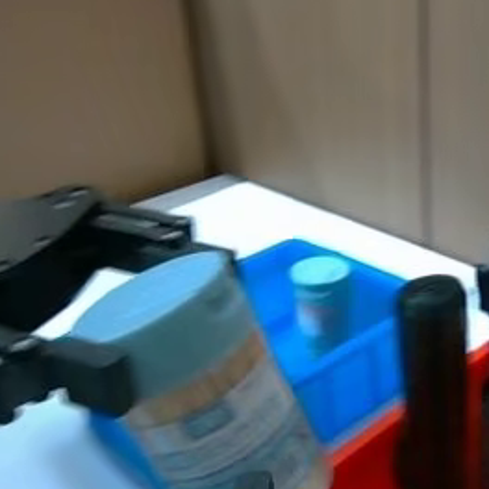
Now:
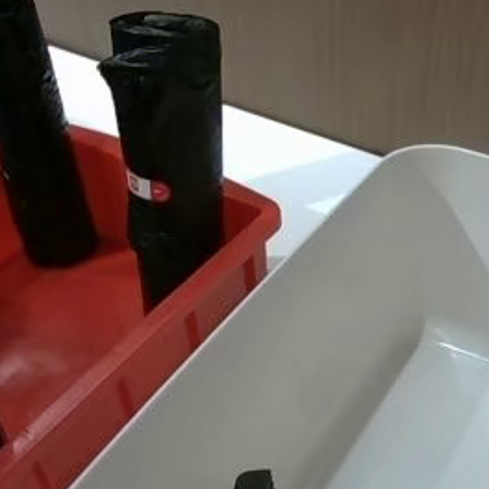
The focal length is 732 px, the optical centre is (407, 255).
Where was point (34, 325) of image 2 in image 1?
out of view
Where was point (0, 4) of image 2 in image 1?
out of view
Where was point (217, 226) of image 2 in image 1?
out of view
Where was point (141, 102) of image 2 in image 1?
out of view
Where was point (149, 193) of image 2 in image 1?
out of view
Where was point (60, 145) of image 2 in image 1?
out of view
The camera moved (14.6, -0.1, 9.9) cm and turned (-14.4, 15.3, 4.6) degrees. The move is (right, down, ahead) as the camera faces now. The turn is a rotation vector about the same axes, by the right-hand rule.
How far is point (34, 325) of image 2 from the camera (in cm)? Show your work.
Match in image 1: out of view, so can't triangulate
Depth ≈ 39.9 cm
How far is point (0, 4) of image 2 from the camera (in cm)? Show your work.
Match in image 1: out of view, so can't triangulate
Depth ≈ 34.0 cm
